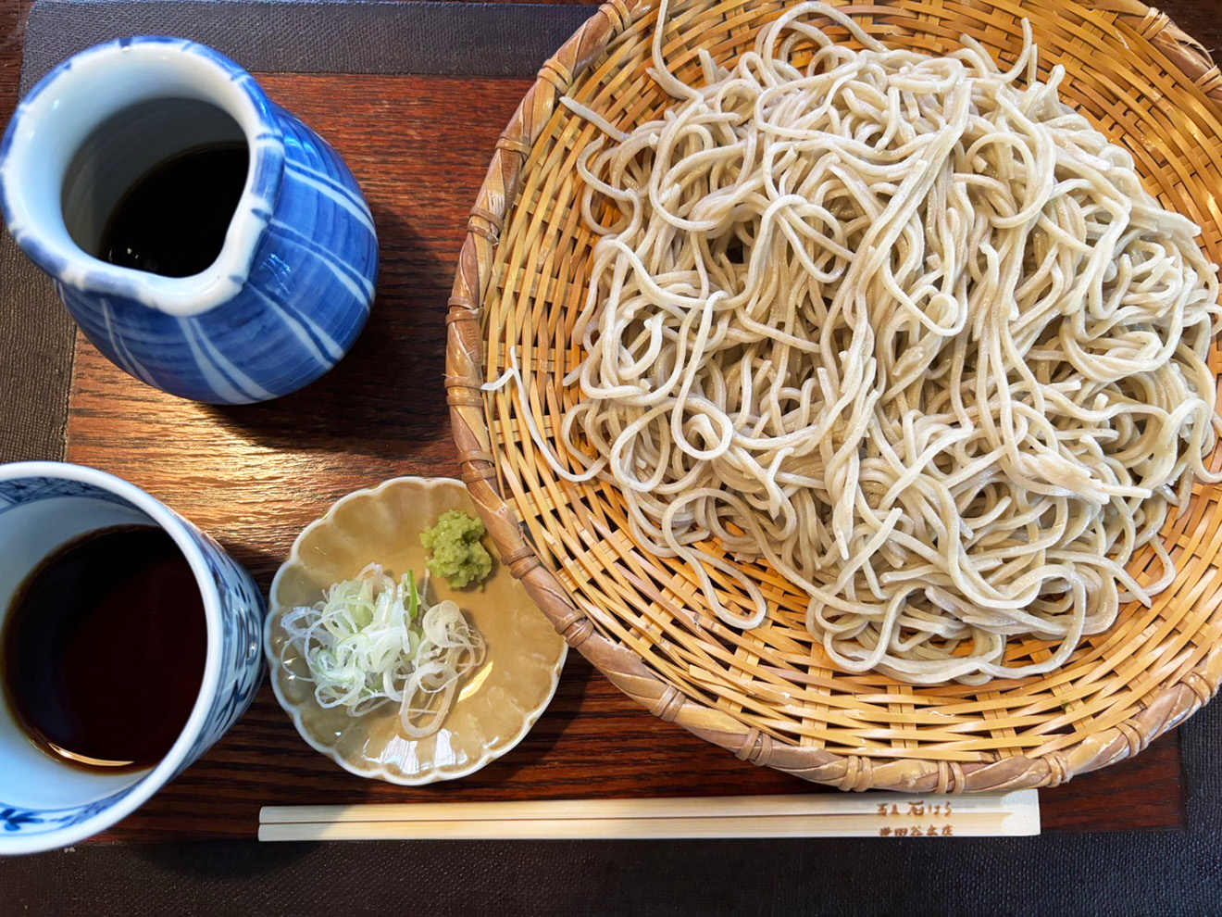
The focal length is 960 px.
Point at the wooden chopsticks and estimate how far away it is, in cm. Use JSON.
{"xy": [656, 821], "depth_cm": 26.1}
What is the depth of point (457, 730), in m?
0.25
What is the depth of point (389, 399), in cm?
27.4
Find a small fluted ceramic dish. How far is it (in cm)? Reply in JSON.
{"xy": [489, 608], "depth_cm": 26.2}
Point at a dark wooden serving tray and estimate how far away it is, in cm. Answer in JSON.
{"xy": [408, 433], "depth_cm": 27.3}
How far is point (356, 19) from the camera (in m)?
0.29
